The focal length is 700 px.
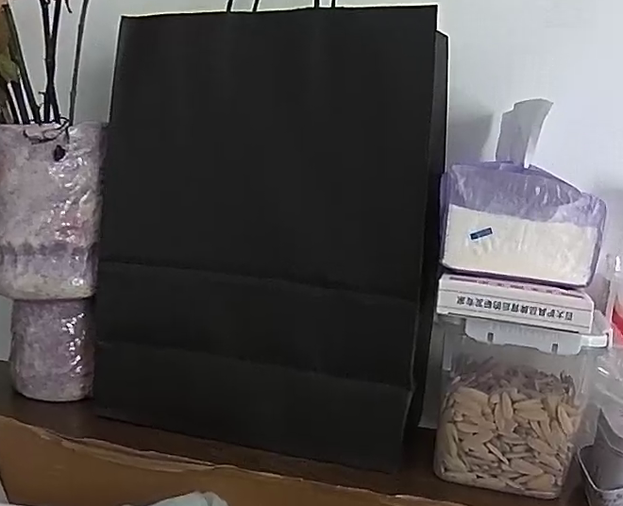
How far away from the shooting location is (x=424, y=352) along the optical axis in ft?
1.60

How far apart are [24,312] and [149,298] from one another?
12.7 centimetres

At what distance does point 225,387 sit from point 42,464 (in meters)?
0.19

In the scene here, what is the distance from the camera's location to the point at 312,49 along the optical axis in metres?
0.49

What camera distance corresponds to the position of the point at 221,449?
505 mm

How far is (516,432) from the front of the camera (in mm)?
450

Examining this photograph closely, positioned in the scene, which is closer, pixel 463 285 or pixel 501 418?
pixel 463 285

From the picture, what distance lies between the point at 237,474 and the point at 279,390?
0.638 ft

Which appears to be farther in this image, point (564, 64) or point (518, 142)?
point (564, 64)

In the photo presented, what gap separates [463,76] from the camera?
0.55m

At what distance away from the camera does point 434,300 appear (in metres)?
0.49

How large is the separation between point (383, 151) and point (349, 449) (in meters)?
0.21

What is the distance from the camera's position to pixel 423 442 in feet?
1.70

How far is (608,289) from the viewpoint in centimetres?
51.0

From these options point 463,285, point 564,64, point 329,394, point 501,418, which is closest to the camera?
point 463,285

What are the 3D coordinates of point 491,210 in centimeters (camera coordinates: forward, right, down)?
(43.0, 11.1, -2.9)

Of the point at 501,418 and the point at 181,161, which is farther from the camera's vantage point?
the point at 181,161

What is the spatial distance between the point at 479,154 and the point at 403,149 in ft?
0.40

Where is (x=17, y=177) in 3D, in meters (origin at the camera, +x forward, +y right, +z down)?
(0.535, -0.234, -0.070)

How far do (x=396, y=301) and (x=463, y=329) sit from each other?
4.8 cm

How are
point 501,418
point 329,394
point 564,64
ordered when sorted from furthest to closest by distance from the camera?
point 564,64, point 329,394, point 501,418

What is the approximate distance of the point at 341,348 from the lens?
1.594ft

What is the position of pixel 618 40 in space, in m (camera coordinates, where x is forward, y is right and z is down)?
(0.516, 0.246, -0.184)
